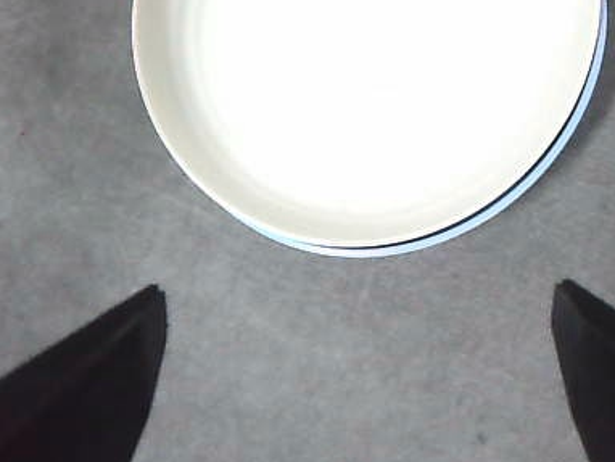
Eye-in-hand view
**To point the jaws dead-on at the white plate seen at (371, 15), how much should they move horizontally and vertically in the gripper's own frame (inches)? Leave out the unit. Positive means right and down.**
0.2, 0.0

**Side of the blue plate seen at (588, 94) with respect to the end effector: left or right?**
right

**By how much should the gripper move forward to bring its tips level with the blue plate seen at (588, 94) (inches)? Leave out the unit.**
6.7

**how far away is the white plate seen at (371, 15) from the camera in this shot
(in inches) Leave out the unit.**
13.4

